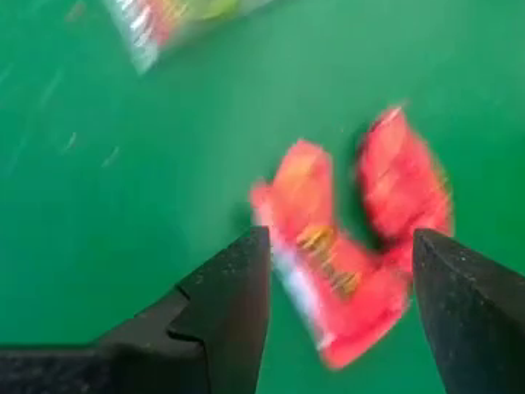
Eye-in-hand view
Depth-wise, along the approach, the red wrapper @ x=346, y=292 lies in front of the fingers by 46 mm.
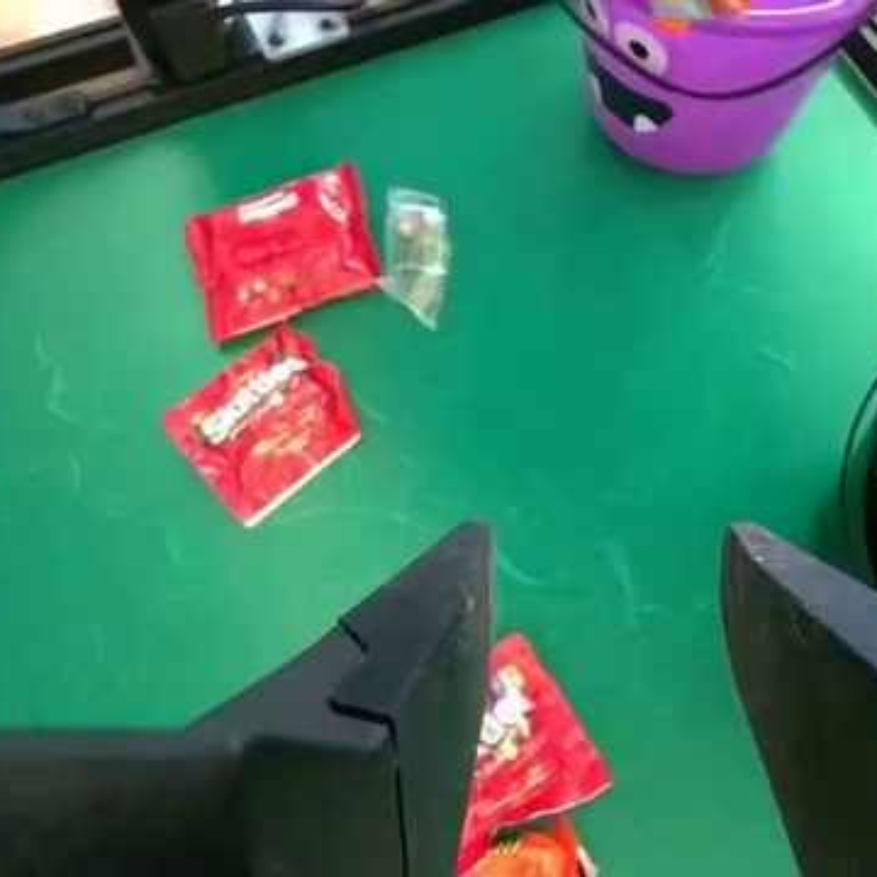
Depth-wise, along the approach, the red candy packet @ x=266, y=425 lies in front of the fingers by 256 mm.
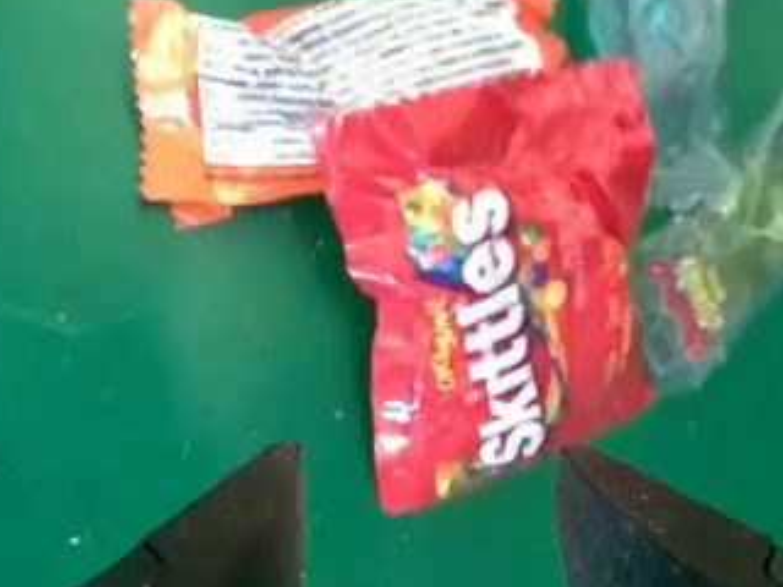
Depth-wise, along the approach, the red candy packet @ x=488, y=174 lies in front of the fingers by 46 mm.
